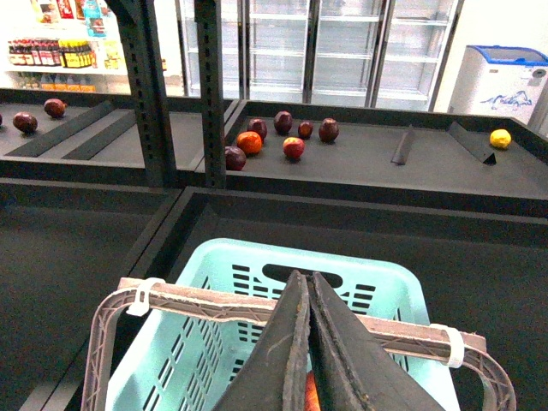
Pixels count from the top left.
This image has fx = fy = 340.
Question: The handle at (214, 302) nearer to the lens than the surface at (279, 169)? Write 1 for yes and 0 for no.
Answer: 1

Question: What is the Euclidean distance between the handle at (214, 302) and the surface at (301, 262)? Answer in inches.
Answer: 9 inches

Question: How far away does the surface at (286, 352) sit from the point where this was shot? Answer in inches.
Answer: 3 inches

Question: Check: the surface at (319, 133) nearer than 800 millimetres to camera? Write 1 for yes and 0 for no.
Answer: 0

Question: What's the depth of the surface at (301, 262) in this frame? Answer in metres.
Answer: 0.46 metres

